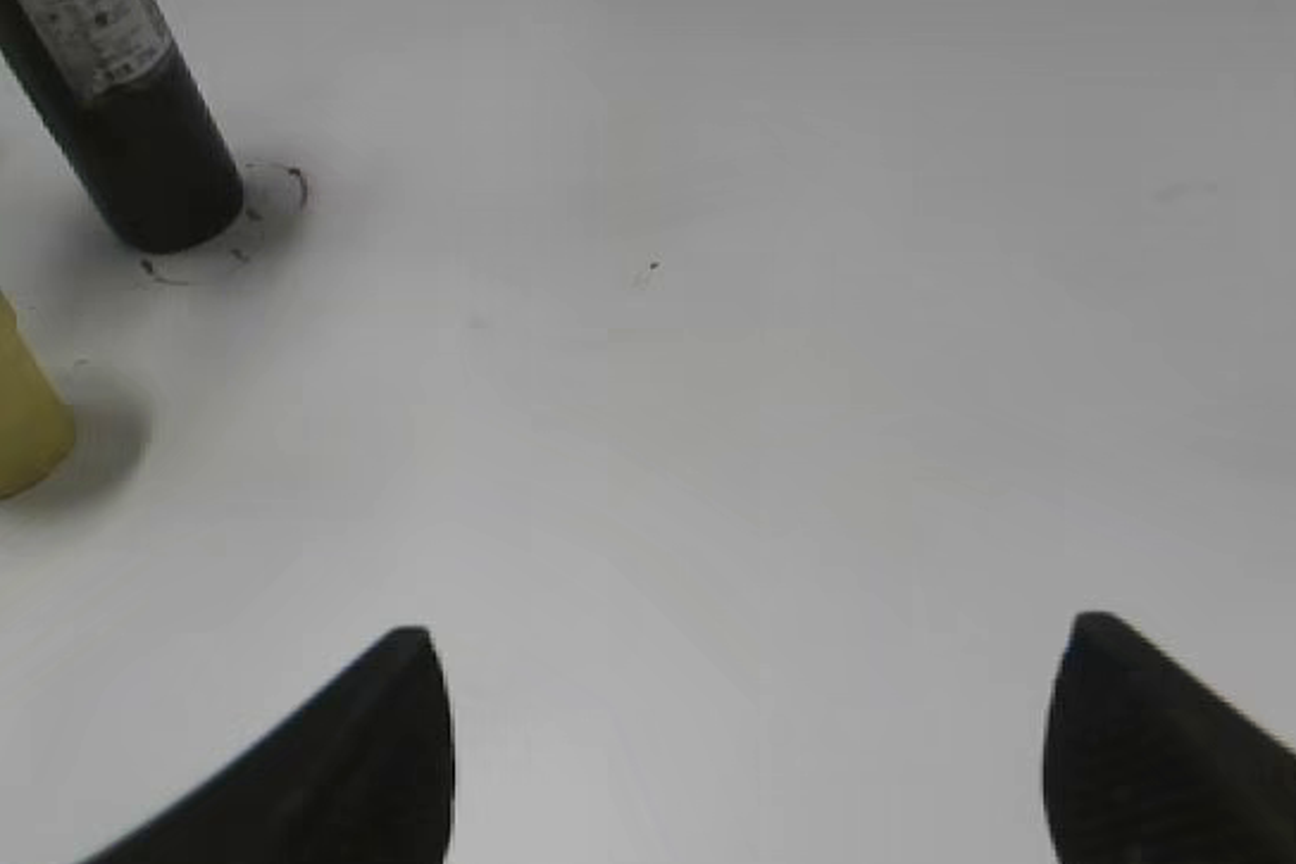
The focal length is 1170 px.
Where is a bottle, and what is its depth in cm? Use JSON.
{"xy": [129, 115], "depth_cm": 42.3}
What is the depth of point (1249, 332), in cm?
44.1
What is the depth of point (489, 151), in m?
0.524
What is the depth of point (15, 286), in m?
0.485
